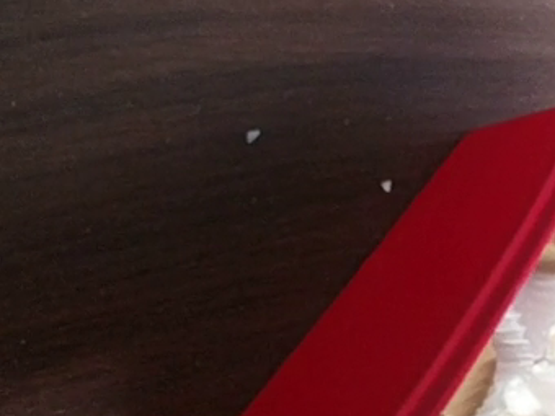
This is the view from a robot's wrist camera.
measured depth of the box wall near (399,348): 0.106 m.
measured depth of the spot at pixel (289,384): 0.131 m.
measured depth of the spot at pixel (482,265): 0.105 m.
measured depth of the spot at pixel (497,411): 0.137 m.
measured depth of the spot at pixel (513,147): 0.134 m.
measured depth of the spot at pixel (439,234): 0.131 m.
